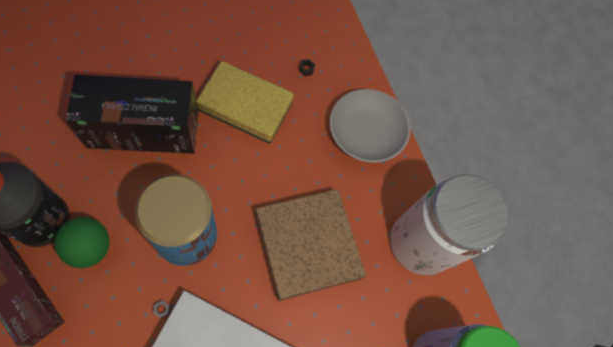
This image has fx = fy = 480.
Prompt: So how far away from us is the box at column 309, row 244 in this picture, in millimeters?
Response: That's 546mm.

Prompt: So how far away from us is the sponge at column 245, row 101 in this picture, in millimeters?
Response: That's 603mm.

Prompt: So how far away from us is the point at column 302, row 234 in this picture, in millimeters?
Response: That's 549mm.

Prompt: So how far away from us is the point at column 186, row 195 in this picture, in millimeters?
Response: That's 462mm.

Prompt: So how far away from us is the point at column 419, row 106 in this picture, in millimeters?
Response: That's 1663mm.

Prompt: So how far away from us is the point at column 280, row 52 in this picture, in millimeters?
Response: That's 665mm.

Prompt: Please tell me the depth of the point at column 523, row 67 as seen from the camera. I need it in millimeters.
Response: Somewhere near 1770mm.

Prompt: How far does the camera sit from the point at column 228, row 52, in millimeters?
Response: 656mm.

